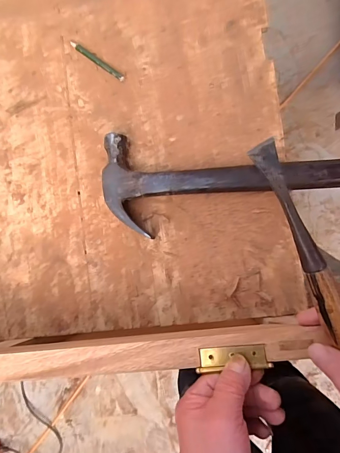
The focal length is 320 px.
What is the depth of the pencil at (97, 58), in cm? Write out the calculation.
Edges: (69, 41), (124, 79)
Physical span across the line of sight ≈ 8.8 cm
Span in pixels = √((124 − 69)² + (79 − 41)²) = 67 px
Distance from the camera = focal length × physical span / span in pixels = 320 × 8.8 / 67 = 42.0 cm
